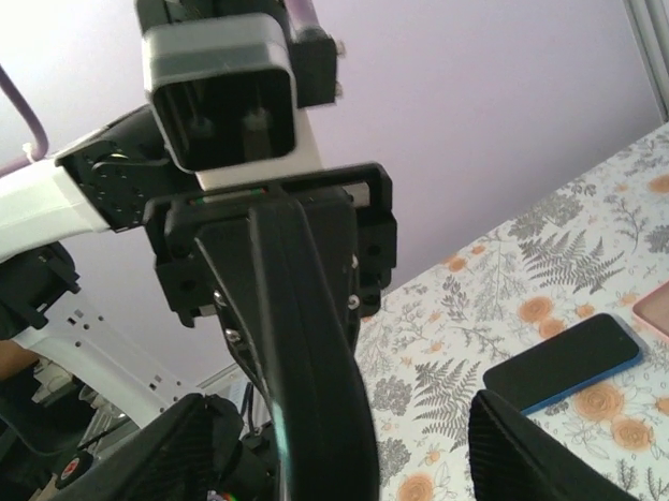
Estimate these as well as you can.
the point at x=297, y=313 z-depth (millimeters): 76
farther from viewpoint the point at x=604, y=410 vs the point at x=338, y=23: point at x=338, y=23
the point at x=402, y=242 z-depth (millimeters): 792
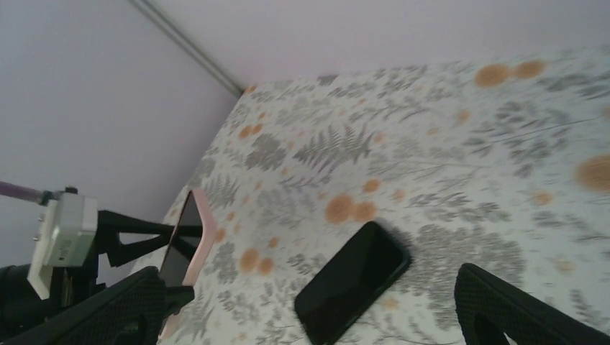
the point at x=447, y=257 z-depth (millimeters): 319
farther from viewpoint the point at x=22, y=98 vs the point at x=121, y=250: point at x=22, y=98
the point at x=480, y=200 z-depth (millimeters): 328
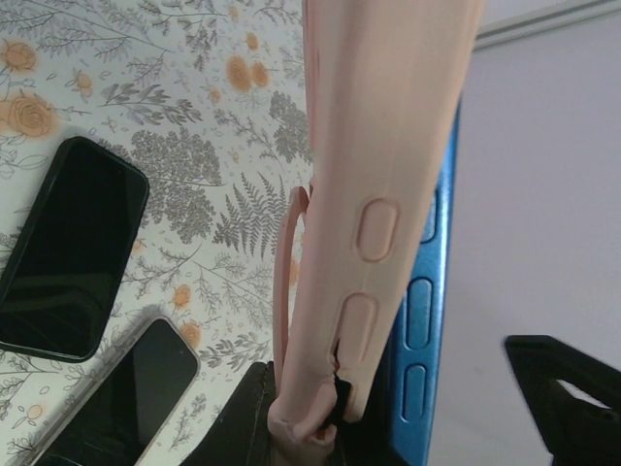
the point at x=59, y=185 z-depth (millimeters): 277
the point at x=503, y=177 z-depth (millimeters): 730
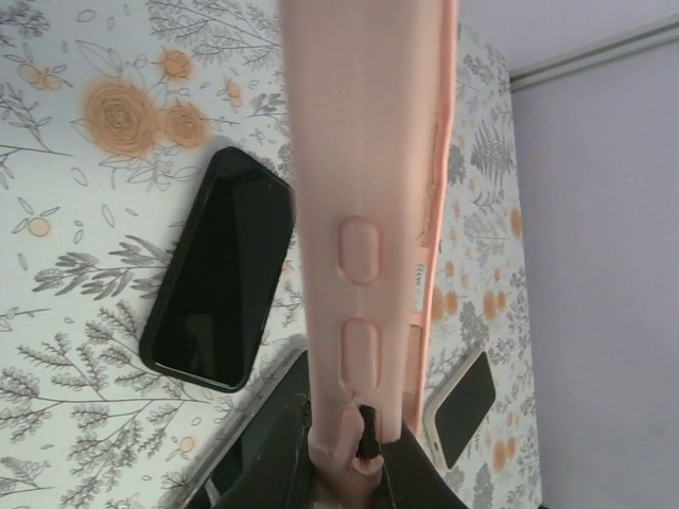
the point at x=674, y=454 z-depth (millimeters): 654
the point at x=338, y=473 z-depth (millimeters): 65
